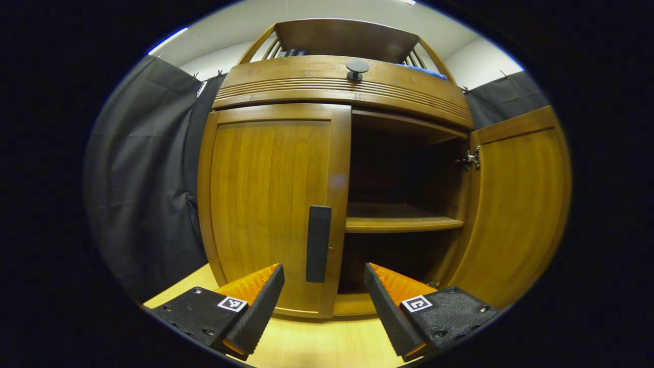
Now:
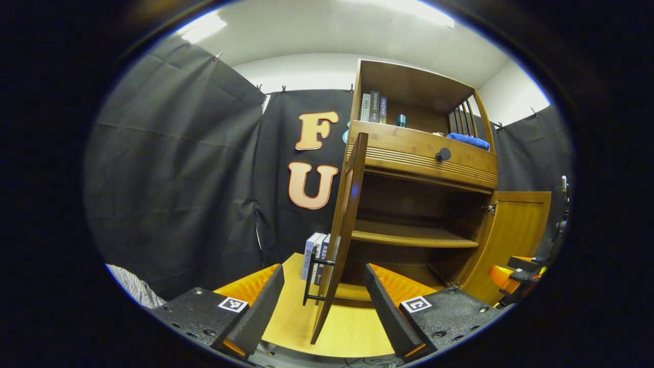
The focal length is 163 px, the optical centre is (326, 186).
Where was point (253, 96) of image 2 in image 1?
[187, 84]
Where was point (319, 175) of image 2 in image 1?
hidden
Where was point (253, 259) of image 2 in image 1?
[195, 258]
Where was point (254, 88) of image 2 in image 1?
[189, 77]
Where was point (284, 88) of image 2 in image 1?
[220, 72]
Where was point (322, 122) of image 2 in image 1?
hidden
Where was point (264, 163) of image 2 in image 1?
[193, 149]
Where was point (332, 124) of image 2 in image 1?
hidden
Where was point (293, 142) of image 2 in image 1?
hidden
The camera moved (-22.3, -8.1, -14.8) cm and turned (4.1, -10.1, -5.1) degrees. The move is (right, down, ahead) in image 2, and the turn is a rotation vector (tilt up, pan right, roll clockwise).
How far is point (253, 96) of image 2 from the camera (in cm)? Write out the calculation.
Match in image 1: (187, 84)
Lens distortion: too large to triangulate
Depth by eye ≈ 87.2 cm
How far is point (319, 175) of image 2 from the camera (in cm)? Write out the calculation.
Match in image 1: hidden, so can't triangulate
Depth by eye ≈ 96.6 cm
